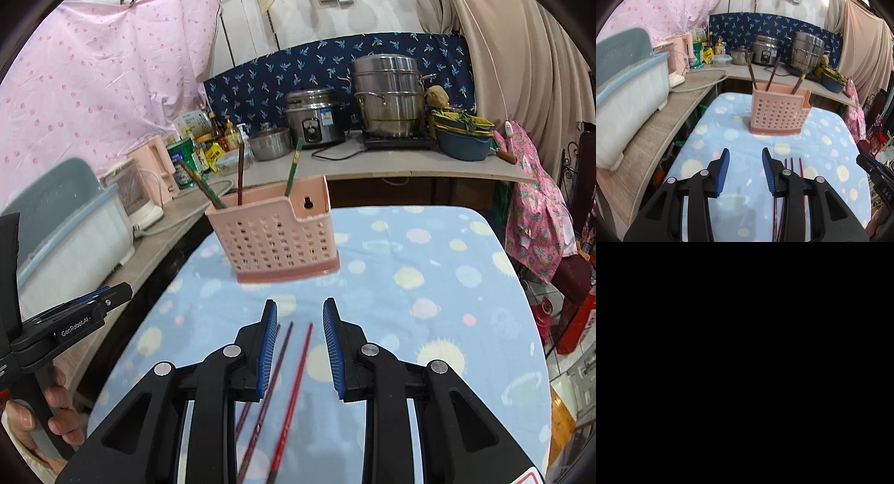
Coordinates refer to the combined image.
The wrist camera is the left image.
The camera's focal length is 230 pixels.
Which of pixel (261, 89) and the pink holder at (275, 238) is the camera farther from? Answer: pixel (261, 89)
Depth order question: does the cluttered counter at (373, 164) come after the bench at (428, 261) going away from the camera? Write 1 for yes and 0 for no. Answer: 1
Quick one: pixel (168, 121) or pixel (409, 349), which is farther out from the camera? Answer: pixel (168, 121)
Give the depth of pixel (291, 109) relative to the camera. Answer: roughly 0.823 m
